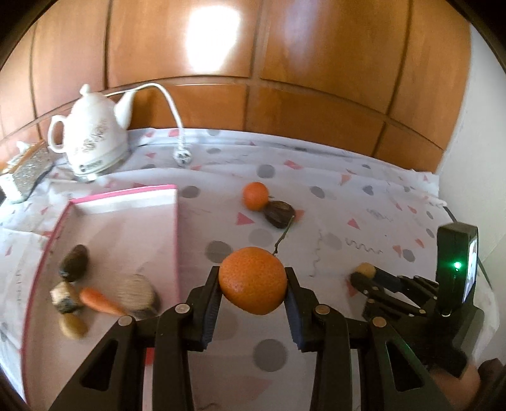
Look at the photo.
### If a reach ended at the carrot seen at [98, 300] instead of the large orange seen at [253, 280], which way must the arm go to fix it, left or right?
right

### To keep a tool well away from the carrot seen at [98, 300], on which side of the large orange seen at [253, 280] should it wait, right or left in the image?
right

